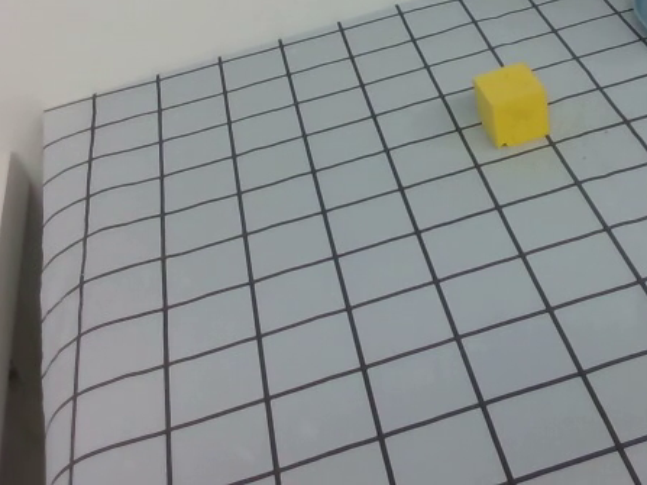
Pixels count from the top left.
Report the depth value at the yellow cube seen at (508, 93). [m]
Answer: 0.533 m
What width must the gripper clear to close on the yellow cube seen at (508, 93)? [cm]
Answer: 4.2 cm
